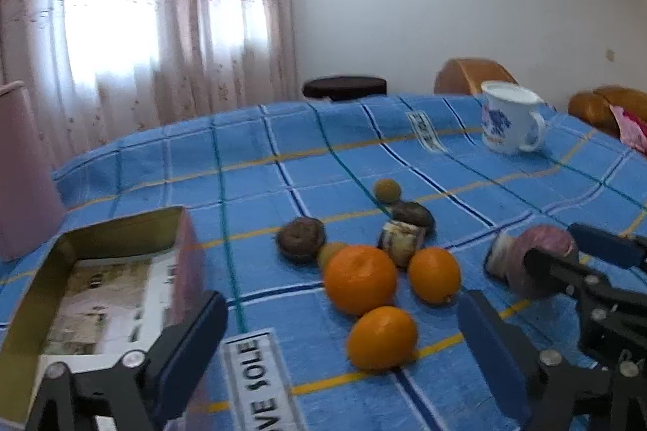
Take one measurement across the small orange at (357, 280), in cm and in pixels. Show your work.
Real span ≈ 4.5 cm
Endpoints: (324, 280), (396, 280)
Apparent span = 396 − 324 = 72 px
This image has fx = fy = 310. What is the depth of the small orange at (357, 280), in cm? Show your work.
Distance = focal length × real span ÷ apparent span = 310 × 4.5 ÷ 72 = 19.4 cm
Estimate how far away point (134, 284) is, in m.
0.216
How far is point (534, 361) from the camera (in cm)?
6.4
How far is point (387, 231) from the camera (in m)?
0.227
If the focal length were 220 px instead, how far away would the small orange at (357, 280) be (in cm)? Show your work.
Distance = focal length × real span ÷ apparent span = 220 × 4.5 ÷ 72 = 13.8 cm
